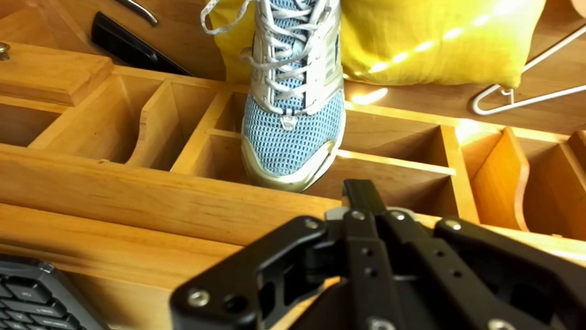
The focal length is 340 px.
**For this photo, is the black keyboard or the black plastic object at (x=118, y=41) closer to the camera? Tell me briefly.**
Going with the black keyboard.

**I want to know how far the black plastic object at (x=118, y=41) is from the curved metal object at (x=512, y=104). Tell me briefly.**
~0.644 metres

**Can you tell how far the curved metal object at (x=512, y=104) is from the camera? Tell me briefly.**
Roughly 0.538 metres from the viewpoint.

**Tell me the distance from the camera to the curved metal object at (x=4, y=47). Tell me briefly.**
Estimated at 0.382 metres.

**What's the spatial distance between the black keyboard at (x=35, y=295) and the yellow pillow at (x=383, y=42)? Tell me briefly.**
About 0.381 metres.

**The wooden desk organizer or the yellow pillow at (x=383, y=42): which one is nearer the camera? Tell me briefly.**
The wooden desk organizer, by the look of it.

